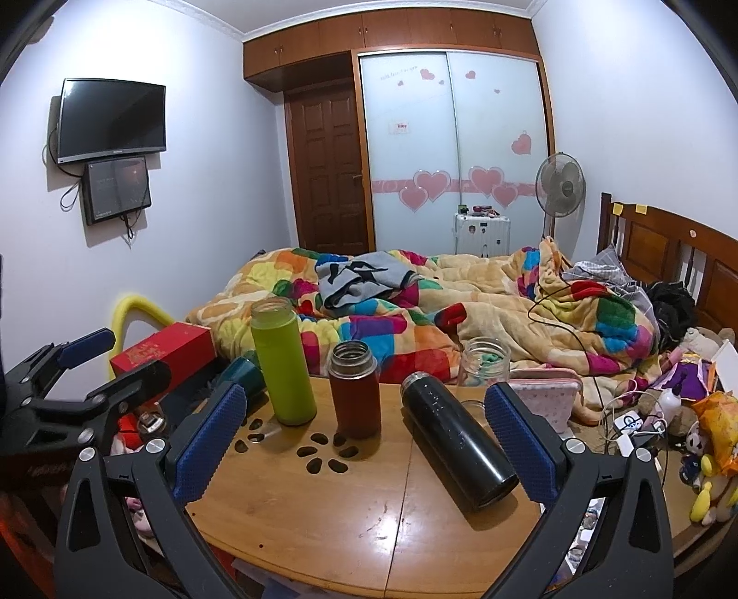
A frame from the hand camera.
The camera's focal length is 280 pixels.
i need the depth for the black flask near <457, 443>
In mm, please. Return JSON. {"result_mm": 270}
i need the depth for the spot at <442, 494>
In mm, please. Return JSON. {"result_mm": 261}
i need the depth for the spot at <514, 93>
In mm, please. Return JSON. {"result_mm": 1528}
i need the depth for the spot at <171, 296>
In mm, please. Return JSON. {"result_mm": 1413}
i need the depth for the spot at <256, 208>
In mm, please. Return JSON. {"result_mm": 2339}
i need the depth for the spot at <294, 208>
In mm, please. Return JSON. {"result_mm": 2934}
